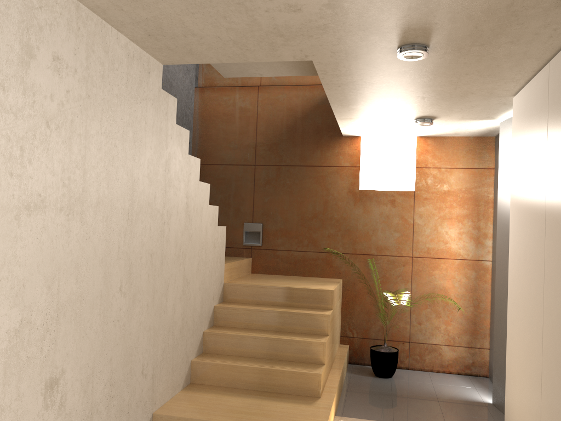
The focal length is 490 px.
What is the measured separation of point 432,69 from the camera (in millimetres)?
3103

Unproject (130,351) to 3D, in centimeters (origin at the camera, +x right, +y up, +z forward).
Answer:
(-90, -85, 293)

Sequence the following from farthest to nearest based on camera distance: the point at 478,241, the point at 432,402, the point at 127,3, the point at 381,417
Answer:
the point at 478,241 > the point at 432,402 > the point at 381,417 > the point at 127,3

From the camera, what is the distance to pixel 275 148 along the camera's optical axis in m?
5.62

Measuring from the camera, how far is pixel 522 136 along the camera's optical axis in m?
3.34

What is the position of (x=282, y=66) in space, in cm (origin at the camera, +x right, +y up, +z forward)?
(2, 121, 408)

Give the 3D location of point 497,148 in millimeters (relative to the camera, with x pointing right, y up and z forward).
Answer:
(2241, 637, 5025)

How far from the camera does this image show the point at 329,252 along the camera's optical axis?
512 cm

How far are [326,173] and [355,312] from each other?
1.58m

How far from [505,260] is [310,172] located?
2.27 meters

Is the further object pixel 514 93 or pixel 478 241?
pixel 478 241

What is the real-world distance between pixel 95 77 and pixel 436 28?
69.2 inches

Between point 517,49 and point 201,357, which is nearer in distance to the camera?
point 517,49

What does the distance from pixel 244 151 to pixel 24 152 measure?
12.4 ft

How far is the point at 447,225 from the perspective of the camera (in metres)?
5.20

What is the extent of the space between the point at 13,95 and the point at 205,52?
128 centimetres

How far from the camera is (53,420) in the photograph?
2.25 meters

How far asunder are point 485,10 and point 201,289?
289 cm

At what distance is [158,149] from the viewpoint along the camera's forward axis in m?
3.20

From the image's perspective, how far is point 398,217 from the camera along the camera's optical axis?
17.4 ft

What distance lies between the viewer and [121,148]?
2.75m

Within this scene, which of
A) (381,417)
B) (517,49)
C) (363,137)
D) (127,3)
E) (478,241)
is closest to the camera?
(127,3)
